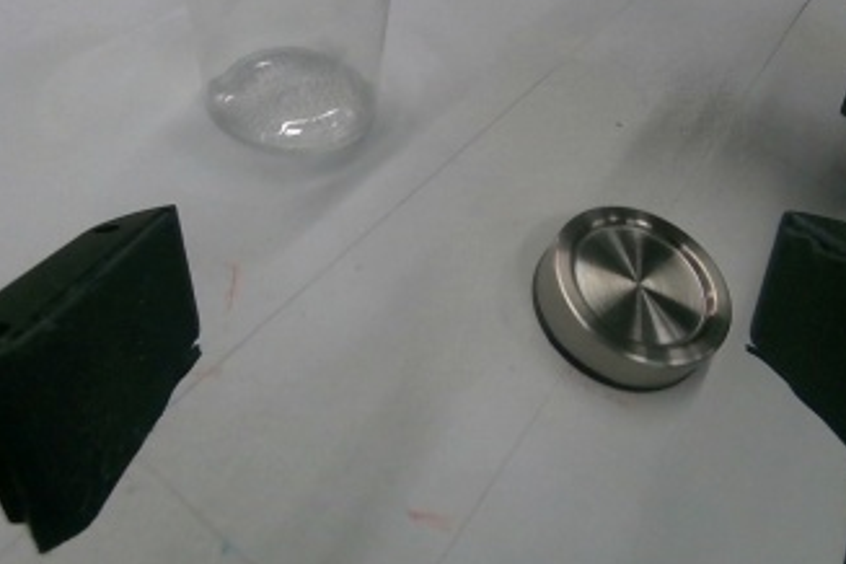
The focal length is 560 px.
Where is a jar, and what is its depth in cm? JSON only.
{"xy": [291, 58], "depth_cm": 21.1}
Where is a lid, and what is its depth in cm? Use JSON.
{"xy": [632, 291], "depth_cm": 20.8}
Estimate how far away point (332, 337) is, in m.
0.194
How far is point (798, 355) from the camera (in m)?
0.078
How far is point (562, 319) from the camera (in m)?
0.202
